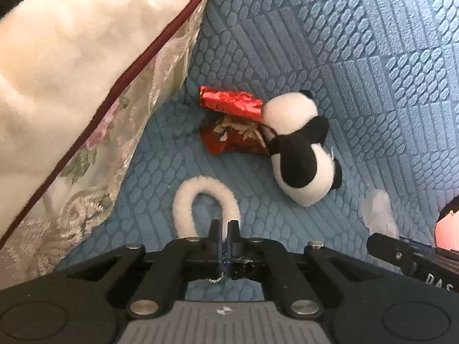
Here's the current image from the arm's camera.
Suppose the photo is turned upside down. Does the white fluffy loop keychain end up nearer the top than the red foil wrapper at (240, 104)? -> yes
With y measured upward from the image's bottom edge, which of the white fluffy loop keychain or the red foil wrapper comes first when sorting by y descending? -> the red foil wrapper
